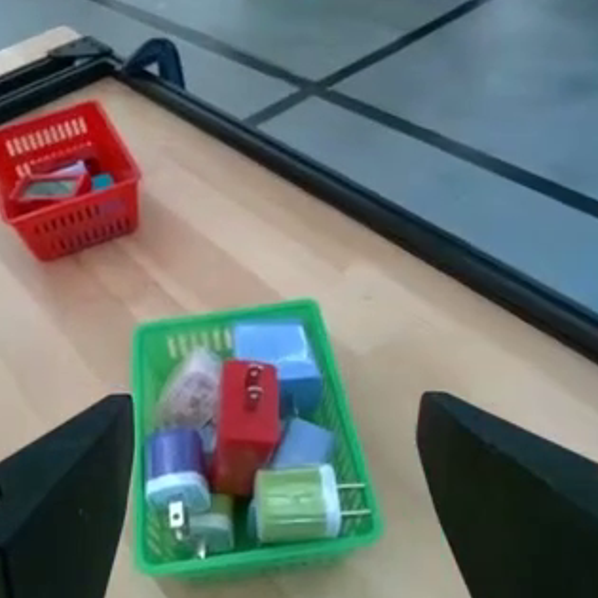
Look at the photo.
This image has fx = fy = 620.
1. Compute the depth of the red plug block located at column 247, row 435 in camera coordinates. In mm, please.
281 millimeters
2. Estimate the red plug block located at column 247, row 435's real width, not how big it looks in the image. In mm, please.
29 millimeters
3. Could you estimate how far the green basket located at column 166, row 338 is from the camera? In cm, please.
37.2 centimeters
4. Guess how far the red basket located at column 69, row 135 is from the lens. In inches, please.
23.1 inches
